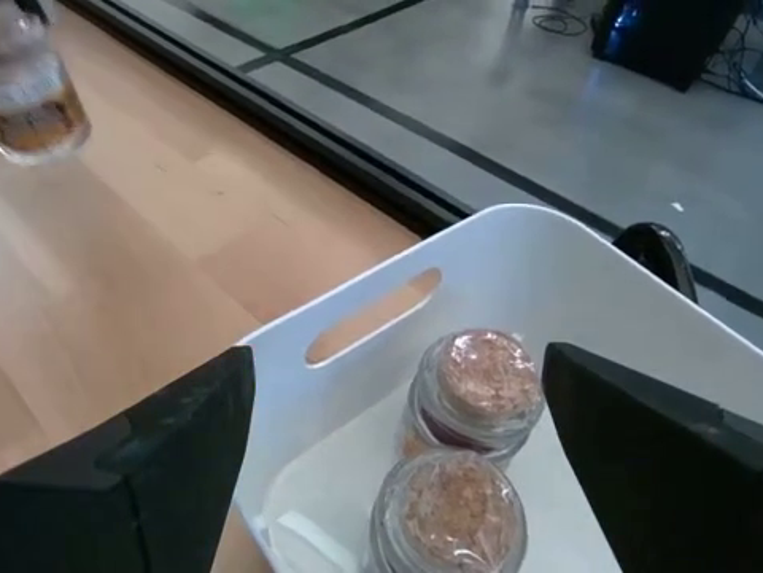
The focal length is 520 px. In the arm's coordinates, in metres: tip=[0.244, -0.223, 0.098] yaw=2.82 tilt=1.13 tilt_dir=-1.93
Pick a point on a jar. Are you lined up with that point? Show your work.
Jar: pixel (449, 527)
Spot straight below the gripper: (354, 540)
Error right in the picture ≈ 0.019 m
Error up in the picture ≈ -0.016 m (measured in the arm's xy plane; from this camera angle, the point appears above the landing spot)
Picture right, in the arm's axes = (cos(yaw), sin(yaw)) = (cos(2.82), sin(2.82)) = (-0.949, 0.316)
Picture up, in the arm's axes = (-sin(yaw), cos(yaw)) = (-0.316, -0.949)
Move = error right × picture right + error up × picture up = 0.019 × (-0.949, 0.316) + (-0.016) × (-0.316, -0.949) = (-0.013, 0.021) m
New position = tip + move = (0.244, -0.223) + (-0.013, 0.021) = (0.231, -0.202) m
Length of the move = √((-0.013)² + 0.021²) = 0.025 m
Lined up (within 0.02 m)? 0.025 ≥ 0.02, so no
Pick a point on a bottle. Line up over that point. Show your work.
Bottle: pixel (18, 85)
Spot straight below the gripper: (354, 540)
Error right in the picture ≈ -0.143 m
Error up in the picture ≈ 0.145 m
Picture right, in the arm's axes = (cos(yaw), sin(yaw)) = (cos(2.82), sin(2.82)) = (-0.949, 0.316)
Picture up, in the arm's axes = (-sin(yaw), cos(yaw)) = (-0.316, -0.949)
Move = error right × picture right + error up × picture up = -0.143 × (-0.949, 0.316) + 0.145 × (-0.316, -0.949) = (0.090, -0.183) m
New position = tip + move = (0.244, -0.223) + (0.090, -0.183) = (0.334, -0.406) m
Length of the move = √(0.090² + (-0.183)²) = 0.204 m
Lined up before moving (within 0.02 m)? 0.204 ≥ 0.02, so no
